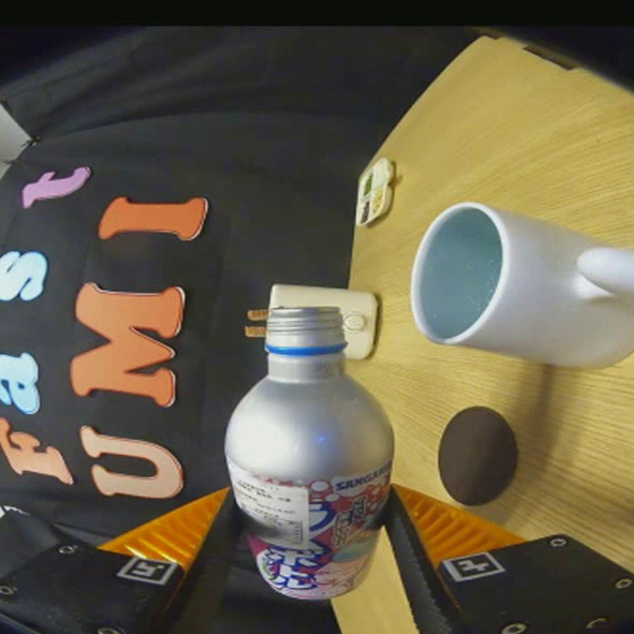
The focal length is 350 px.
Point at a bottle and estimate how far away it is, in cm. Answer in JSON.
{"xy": [308, 433], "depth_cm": 10.4}
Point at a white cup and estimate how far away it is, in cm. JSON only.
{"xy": [528, 292], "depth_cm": 9.7}
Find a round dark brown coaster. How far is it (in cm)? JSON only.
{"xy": [480, 439], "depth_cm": 24.4}
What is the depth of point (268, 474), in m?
0.105
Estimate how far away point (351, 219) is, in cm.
75.2
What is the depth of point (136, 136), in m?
0.625
